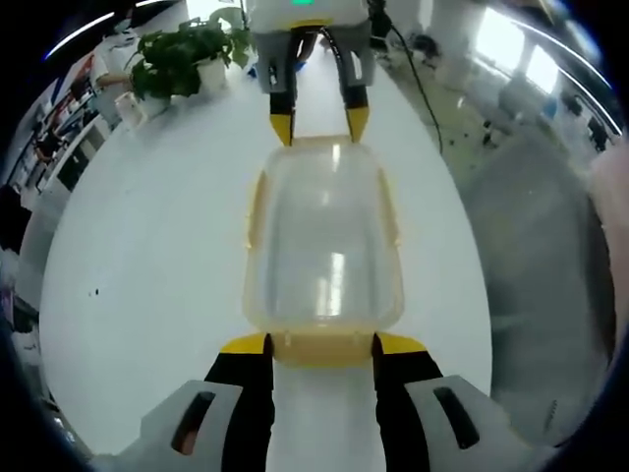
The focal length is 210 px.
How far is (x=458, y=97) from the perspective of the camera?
207.6 cm

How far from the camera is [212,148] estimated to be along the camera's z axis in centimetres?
31.1

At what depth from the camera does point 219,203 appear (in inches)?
9.98

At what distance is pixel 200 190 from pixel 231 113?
226 millimetres

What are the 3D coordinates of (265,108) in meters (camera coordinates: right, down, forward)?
(-0.115, -0.266, 0.368)

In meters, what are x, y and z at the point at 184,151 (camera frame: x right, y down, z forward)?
(-0.264, -0.162, 0.316)

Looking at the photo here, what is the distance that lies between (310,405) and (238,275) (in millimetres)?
153

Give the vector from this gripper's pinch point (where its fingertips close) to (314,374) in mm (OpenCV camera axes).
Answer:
(-3, 78, 39)

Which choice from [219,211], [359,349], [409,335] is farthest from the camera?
[219,211]

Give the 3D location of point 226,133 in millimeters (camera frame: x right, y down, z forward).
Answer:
(-179, -194, 332)

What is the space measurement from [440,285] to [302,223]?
166 millimetres

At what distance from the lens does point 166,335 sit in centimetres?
17.1

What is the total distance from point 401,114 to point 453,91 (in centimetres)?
325.3

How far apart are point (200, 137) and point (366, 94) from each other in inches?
13.55

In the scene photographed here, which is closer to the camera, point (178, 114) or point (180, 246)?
point (180, 246)

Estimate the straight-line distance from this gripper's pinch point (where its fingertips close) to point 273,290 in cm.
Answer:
6.3

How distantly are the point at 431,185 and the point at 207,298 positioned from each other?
1.070 ft

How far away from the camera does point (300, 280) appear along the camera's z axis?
177 mm

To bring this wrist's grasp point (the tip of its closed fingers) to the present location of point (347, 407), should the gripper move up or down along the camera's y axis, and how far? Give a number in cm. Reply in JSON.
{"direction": "down", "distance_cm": 11.1}

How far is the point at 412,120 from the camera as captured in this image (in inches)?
13.84

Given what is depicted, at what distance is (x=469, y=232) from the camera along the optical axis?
0.233 meters

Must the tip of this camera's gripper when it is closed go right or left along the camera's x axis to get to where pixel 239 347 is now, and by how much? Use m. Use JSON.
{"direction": "left", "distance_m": 0.037}

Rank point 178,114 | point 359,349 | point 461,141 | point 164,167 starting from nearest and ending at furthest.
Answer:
point 359,349
point 164,167
point 178,114
point 461,141

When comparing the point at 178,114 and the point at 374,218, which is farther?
the point at 178,114

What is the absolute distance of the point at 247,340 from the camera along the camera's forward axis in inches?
3.60

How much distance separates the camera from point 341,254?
0.185 metres
